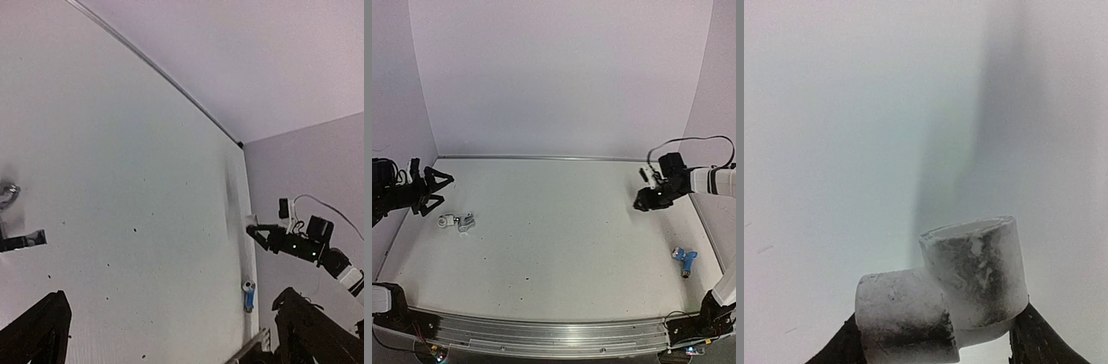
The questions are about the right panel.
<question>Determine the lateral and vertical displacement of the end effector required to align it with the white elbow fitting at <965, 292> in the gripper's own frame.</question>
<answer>4 millimetres right, 24 millimetres up</answer>
